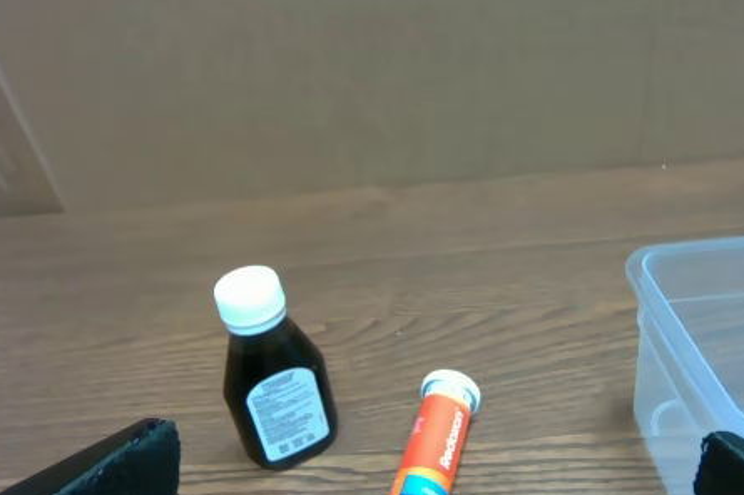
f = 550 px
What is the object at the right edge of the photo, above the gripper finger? A clear plastic container
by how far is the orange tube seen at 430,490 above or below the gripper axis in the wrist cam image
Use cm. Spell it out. Down by thirteen centimetres.
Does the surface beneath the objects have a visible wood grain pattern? Yes, the surface has a visible wood grain pattern.
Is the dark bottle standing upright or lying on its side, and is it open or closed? The dark bottle is standing upright and is closed.
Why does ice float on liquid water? Ice floats because water expands as it freezes, which makes ice less dense than liquid water.
